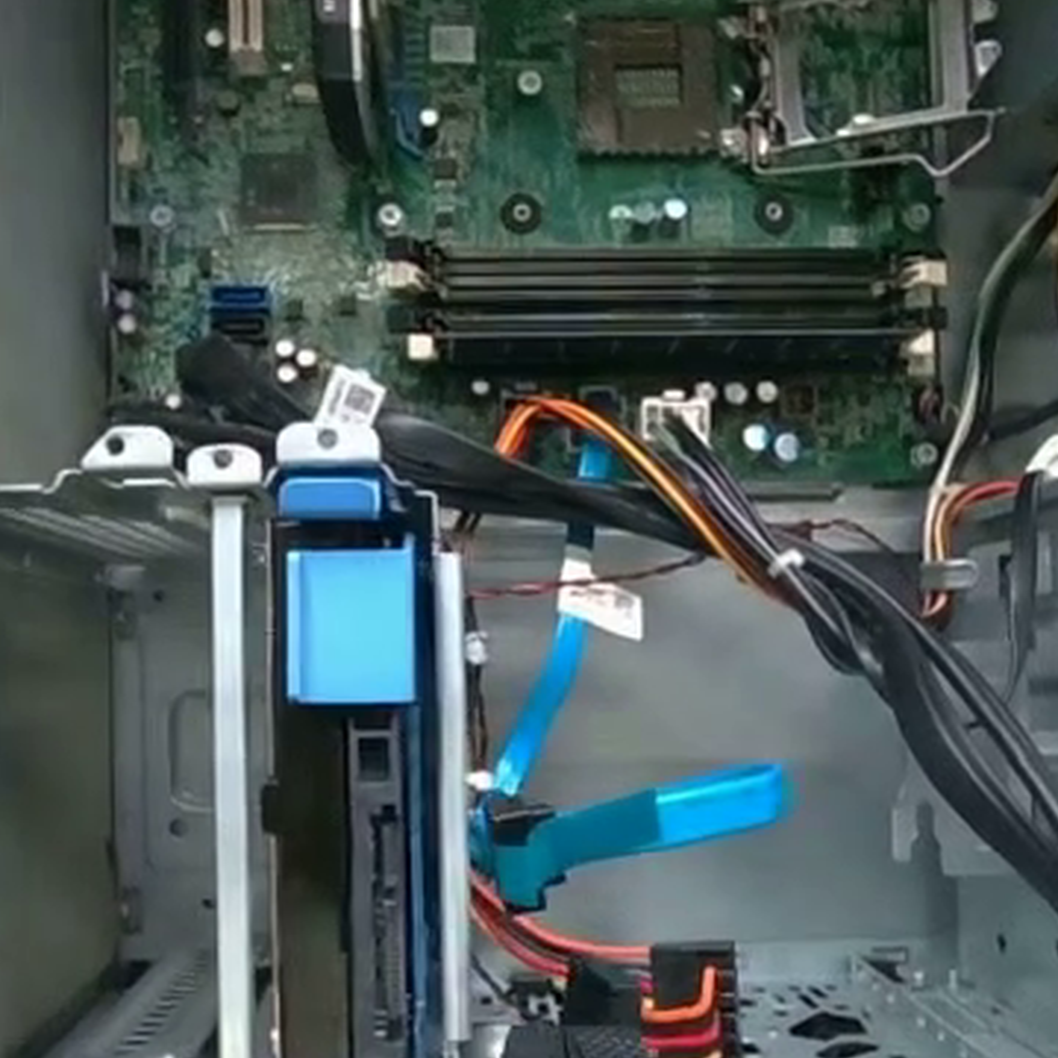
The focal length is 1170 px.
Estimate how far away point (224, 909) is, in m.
0.200
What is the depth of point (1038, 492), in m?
0.279
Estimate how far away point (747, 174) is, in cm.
34.5
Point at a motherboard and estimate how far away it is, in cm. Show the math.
Location: (430, 148)
Endpoints: (116, 198), (936, 198)
Size in pixels = 936 - 116 = 820 px
Actual size: about 24.2 cm
Distance = focal length * actual size / size in pixels = 1170 * 24.2 / 820 = 34.5 cm
